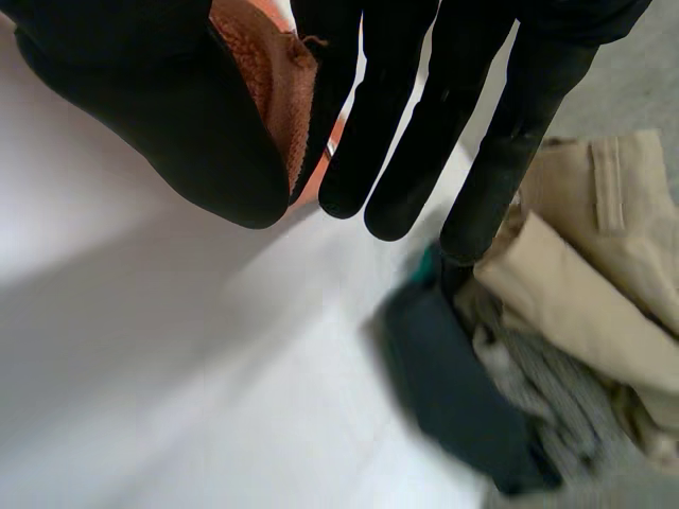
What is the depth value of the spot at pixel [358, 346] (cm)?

Depth: 33.1 cm.

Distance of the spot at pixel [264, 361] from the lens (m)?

0.266 m.

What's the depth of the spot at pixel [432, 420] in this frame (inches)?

It's 12.1 in away.

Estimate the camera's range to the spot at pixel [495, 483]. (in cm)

32.1 cm from the camera.

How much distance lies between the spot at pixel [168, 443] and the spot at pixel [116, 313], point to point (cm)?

About 7.1 cm apart.

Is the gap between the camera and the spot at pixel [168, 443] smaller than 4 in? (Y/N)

N

